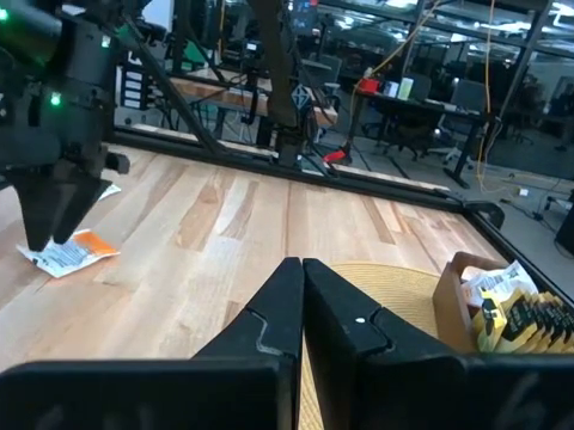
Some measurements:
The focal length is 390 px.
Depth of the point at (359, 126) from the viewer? 143.8 inches
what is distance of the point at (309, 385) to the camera 11.2 inches
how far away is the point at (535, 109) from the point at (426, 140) 42.1 inches
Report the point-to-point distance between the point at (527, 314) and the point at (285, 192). 16.1 inches
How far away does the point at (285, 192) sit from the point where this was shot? 25.8 inches
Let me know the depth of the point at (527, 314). 12.5 inches
